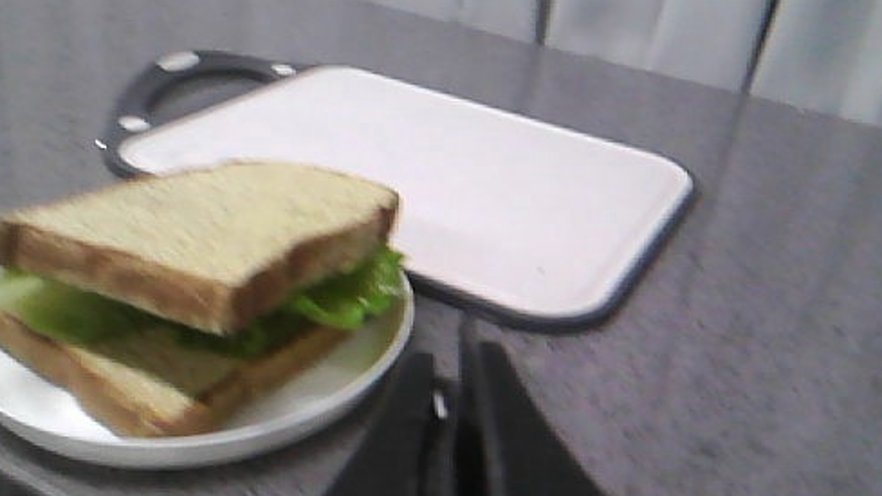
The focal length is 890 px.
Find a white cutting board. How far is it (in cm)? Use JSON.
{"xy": [529, 217], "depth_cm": 50.6}
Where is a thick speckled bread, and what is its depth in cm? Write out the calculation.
Location: (204, 248)
Endpoints: (52, 277), (392, 220)
Size in pixels = √((392 - 52)² + (277 - 220)²) = 345 px
Real size ≈ 13.2 cm
Distance from the camera = focal length · real size / size in pixels = 890 · 13.2 / 345 = 34.1 cm
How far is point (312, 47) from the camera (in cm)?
75.9
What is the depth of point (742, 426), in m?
0.373
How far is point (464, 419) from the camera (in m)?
0.095
